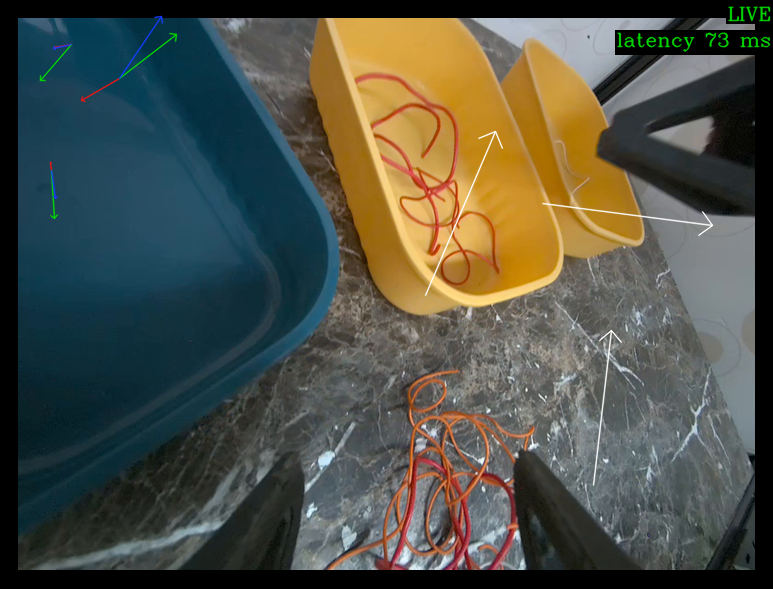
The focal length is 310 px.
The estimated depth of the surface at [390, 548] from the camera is 17.8 centimeters.
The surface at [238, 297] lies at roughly 17.6 centimeters from the camera.
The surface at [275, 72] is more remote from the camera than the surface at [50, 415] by 10.8 centimeters.
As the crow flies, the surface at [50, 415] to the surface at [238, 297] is 8.0 centimeters.
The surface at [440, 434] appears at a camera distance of 21.4 centimeters.
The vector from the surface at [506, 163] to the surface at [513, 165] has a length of 0.8 centimeters.
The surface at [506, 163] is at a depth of 27.2 centimeters.
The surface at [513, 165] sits 26.6 centimeters from the camera.
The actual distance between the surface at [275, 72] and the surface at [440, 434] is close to 27.8 centimeters.
